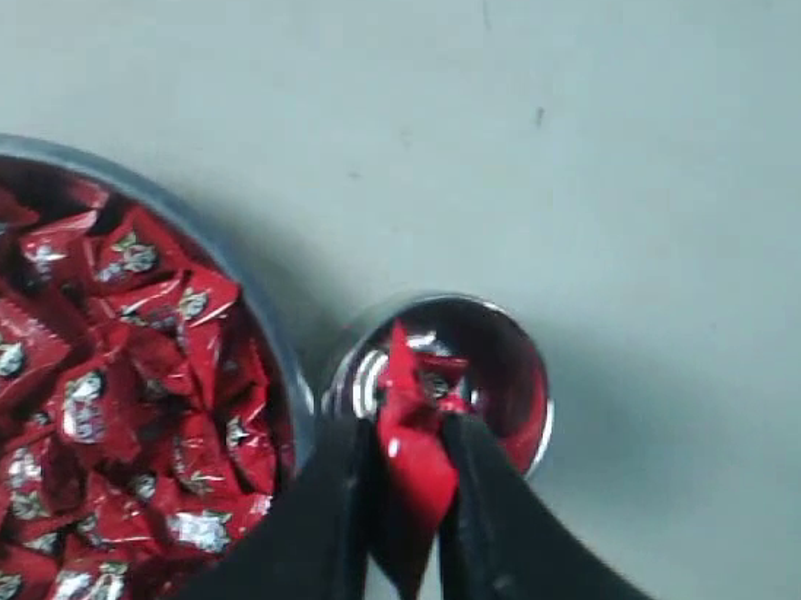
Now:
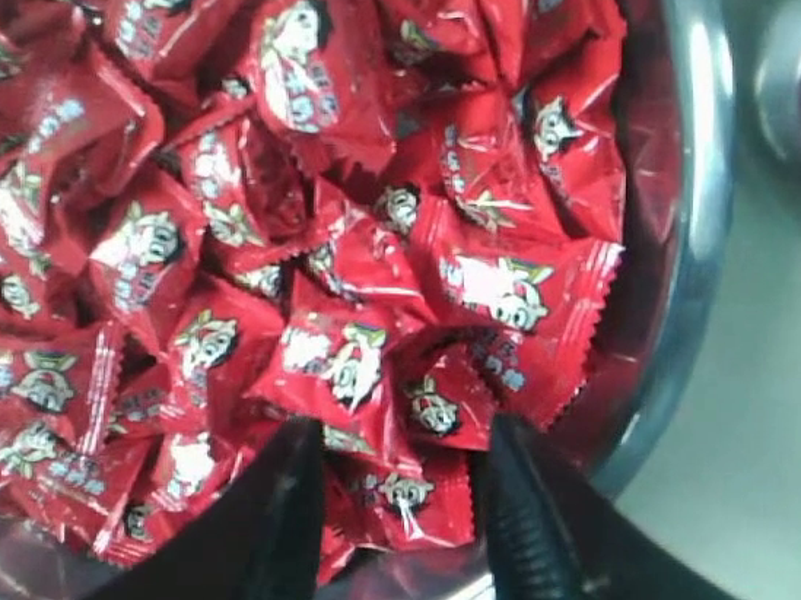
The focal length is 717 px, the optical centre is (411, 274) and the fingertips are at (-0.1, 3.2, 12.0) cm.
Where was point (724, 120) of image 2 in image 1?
[310, 425]
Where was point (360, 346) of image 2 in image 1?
[110, 575]
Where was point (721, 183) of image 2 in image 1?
[313, 455]
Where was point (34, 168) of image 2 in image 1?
out of view
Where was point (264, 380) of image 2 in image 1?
out of view
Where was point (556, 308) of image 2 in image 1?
[235, 537]
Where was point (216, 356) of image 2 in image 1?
[6, 599]
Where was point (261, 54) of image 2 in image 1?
[63, 401]
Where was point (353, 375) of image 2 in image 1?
[105, 595]
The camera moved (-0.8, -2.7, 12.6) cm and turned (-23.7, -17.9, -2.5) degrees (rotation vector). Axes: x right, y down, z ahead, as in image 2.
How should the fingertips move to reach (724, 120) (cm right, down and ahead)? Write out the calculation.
In image 1: (310, 425)
Lens distortion: small
Without the rotation = (310, 425) rotated by (23.7, 17.9, 2.5) degrees = (539, 122)
Parallax in x = 539 - 724 = -185 px
Pixels from centre = 539 - 411 = 128 px
Depth = (focal length * move right - pixels from centre * move ahead) / parallax = (717 * (-0.8) - 128 * 12.6) / (-185) = (-573.6 - 1612.8) / (-185) = -2186.4 / (-185) = 11.8 cm
Right of the camera = (x - centre x) * depth / focal length = (724 - 411) * 11.8 / 717 = 5.2 cm
Down from the camera = (y - centre y) * depth / focal length = (120 - 274) * 11.8 / 717 = -2.5 cm
Offset = (right, down, depth) - fingertips = (5.2, -2.5, 11.8) - (-0.1, 3.2, 12.0) = (5.3, -5.7, -0.2) cm
Is that point where the fingertips would close? no
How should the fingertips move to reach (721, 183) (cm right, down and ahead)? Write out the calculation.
In image 1: (313, 455)
Lens distortion: small
Without the rotation = (313, 455) rotated by (23.7, 17.9, 2.5) degrees = (541, 152)
Parallax in x = 541 - 721 = -180 px
Pixels from centre = 541 - 411 = 130 px
Depth = (focal length * move right - pixels from centre * move ahead) / parallax = (717 * (-0.8) - 130 * 12.6) / (-180) = (-573.6 - 1638) / (-180) = -2211.6 / (-180) = 12.3 cm
Right of the camera = (x - centre x) * depth / focal length = (721 - 411) * 12.3 / 717 = 5.3 cm
Down from the camera = (y - centre y) * depth / focal length = (183 - 274) * 12.3 / 717 = -1.6 cm
Offset = (right, down, depth) - fingertips = (5.3, -1.6, 12.3) - (-0.1, 3.2, 12.0) = (5.4, -4.8, 0.3) cm
Is that point where the fingertips would close? no
